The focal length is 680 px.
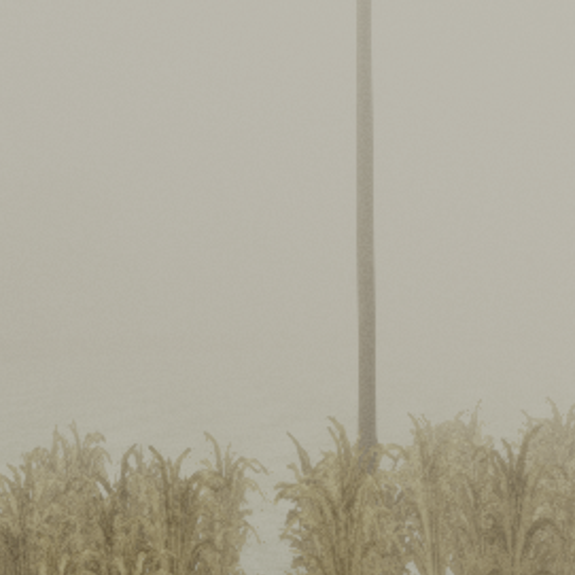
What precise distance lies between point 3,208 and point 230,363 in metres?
27.5

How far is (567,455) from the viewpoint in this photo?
1043 cm

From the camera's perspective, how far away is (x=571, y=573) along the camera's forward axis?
7.06 meters

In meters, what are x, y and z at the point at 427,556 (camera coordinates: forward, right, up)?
(7.20, 1.51, -2.98)

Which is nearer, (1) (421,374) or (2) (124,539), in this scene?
(2) (124,539)

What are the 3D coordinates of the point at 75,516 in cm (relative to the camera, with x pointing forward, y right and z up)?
(670, -224, -243)

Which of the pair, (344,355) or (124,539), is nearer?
(124,539)

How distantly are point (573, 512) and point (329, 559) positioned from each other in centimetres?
366

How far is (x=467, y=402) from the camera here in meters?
29.3

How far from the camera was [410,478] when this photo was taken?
725 centimetres

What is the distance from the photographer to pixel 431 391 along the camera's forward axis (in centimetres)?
3443

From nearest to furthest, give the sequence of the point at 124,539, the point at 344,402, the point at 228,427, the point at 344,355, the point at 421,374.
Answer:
1. the point at 124,539
2. the point at 228,427
3. the point at 344,402
4. the point at 421,374
5. the point at 344,355

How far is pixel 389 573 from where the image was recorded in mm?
7585

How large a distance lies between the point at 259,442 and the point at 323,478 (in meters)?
12.6

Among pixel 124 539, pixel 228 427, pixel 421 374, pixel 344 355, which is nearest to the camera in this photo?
pixel 124 539

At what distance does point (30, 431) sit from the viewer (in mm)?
21534
